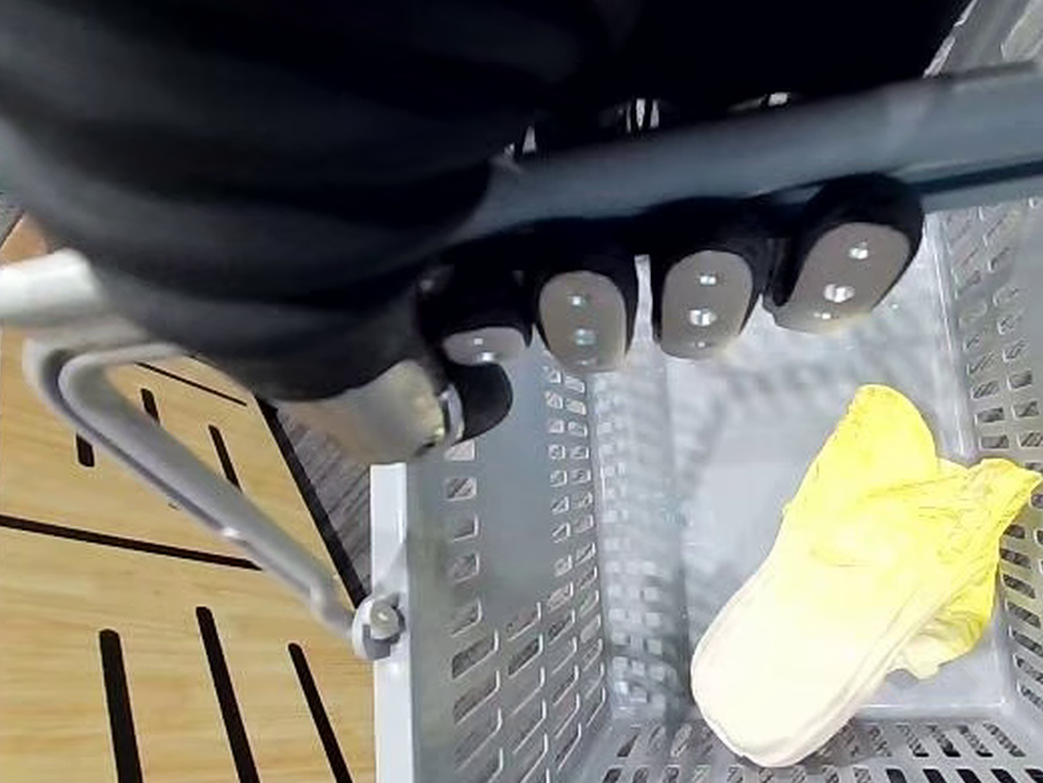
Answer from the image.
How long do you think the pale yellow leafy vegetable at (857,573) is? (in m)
0.167
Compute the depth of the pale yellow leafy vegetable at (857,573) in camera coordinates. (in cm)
27.9
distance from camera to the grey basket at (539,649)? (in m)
0.272
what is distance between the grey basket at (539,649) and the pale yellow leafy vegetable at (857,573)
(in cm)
14.9
